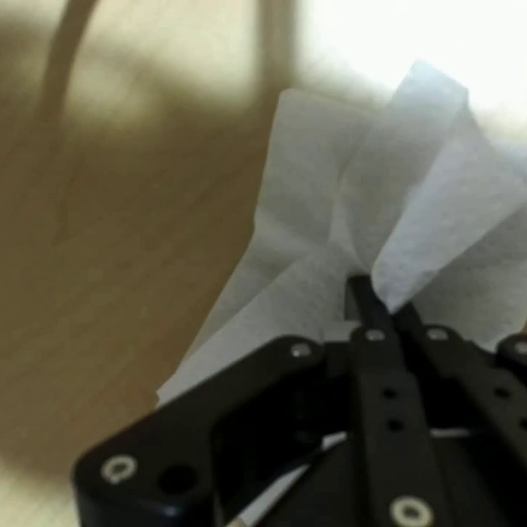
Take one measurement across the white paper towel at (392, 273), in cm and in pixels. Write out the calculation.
Real span ≈ 9.1 cm
Edges: (255, 216), (521, 327)
Apparent span = √((521 - 255)² + (327 - 216)²) = 288 px
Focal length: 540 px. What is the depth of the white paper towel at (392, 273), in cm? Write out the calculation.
Depth = focal length × real span / apparent span = 540 × 9.1 / 288 = 17.1 cm
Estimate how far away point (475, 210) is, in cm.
15.7
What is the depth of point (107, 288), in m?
0.201
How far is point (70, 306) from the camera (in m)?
0.207
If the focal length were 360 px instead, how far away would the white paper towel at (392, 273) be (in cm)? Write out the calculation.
Depth = focal length × real span / apparent span = 360 × 9.1 / 288 = 11.4 cm
